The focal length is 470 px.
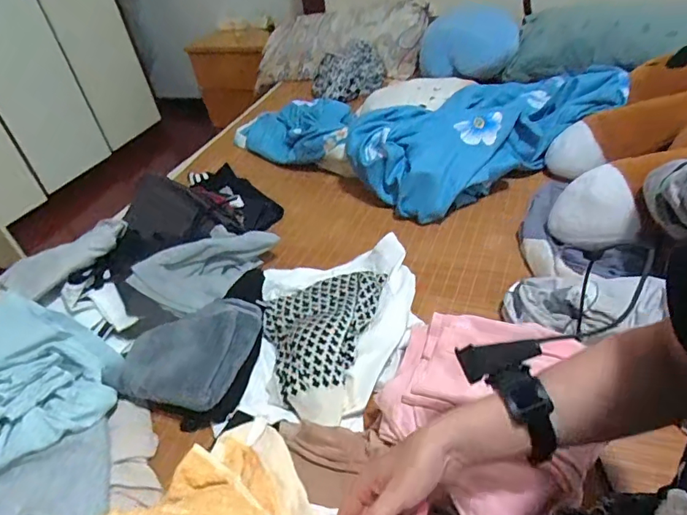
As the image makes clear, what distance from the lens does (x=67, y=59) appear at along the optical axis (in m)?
2.08

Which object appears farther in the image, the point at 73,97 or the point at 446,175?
the point at 73,97

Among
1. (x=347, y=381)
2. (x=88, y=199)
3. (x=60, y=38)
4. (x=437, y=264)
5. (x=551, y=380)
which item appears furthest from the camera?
(x=88, y=199)

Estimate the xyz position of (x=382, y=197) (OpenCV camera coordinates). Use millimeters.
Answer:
(87, -133, 1038)

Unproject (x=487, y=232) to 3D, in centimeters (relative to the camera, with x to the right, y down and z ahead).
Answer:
(31.5, -5.5, 101.2)

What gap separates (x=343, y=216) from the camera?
1069 mm

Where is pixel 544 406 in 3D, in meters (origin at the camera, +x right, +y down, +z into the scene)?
(0.170, 0.126, 0.389)

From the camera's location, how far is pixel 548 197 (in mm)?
987

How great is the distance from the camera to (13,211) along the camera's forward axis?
1995mm

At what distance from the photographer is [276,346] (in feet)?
2.53

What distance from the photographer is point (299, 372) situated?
26.13 inches

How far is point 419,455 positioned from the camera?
16.35 inches

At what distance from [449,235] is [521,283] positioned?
0.847 ft

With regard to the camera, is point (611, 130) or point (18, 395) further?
point (611, 130)

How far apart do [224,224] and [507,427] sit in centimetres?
69.2

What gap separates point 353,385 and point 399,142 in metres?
0.56

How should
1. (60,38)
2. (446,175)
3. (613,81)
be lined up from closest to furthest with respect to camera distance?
(446,175), (613,81), (60,38)

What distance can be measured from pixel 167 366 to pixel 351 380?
268 millimetres

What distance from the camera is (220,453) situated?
0.59m

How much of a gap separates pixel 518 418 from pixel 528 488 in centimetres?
10.2

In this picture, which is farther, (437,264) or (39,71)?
(39,71)

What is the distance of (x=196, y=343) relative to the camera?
0.71 metres

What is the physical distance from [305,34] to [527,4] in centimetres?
119.8
